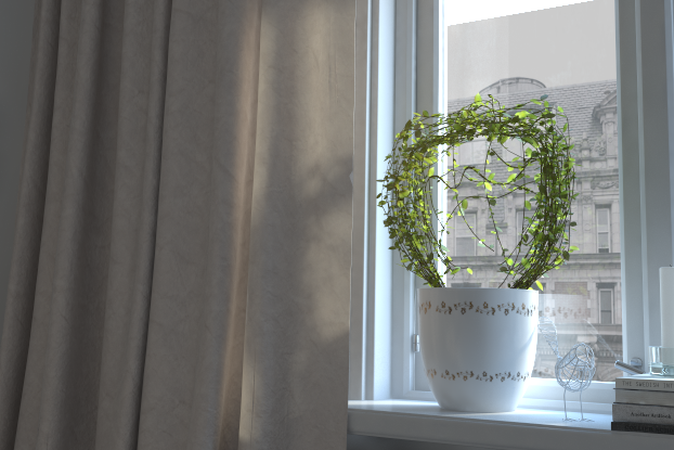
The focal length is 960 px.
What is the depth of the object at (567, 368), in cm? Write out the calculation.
Opposite edges: (551, 319), (580, 419)
Real span ≈ 17.2 cm
Span in pixels = √((580 − 551)² + (419 − 319)²) = 104 px
Depth = focal length × real span / span in pixels = 960 × 17.2 / 104 = 158.8 cm
